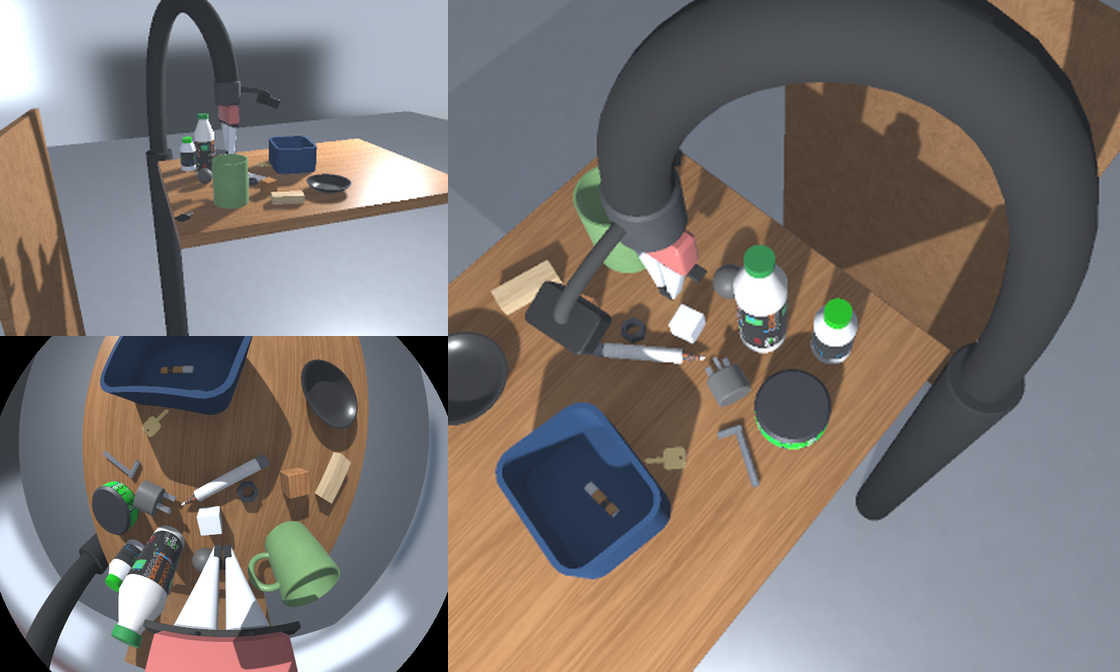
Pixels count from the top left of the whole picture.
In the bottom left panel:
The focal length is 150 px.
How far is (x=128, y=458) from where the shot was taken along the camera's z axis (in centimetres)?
18.7

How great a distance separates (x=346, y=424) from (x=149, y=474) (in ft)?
0.996

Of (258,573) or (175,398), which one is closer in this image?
(175,398)

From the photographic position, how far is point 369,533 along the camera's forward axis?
4.672 feet

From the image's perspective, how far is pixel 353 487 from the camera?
20.4cm

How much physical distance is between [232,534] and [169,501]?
0.111 m

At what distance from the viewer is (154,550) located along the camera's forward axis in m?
0.172

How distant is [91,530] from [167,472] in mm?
2015

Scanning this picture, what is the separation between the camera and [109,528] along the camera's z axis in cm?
19.3

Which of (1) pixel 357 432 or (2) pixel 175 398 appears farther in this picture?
(1) pixel 357 432

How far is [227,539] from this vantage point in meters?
0.240

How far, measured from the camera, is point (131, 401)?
153 mm

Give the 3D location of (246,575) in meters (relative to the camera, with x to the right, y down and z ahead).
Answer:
(0.046, 0.142, 0.275)

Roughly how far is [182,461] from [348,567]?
274.1 cm

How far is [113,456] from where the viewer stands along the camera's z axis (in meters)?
0.183

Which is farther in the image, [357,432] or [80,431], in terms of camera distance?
[80,431]

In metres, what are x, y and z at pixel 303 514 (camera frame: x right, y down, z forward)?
(0.133, 0.018, 0.224)
